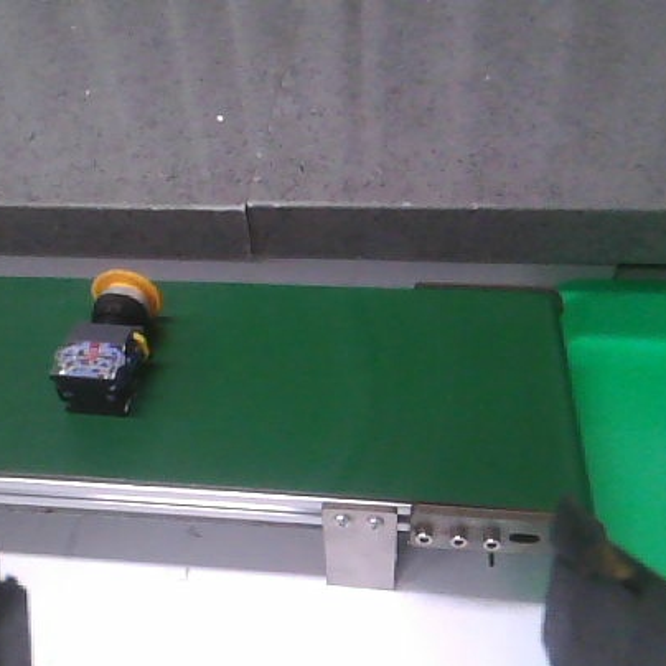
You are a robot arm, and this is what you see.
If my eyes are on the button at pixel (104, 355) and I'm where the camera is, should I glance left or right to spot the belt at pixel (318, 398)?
right
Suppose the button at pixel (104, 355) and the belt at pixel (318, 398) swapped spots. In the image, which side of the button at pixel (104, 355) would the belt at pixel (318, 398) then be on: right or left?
left
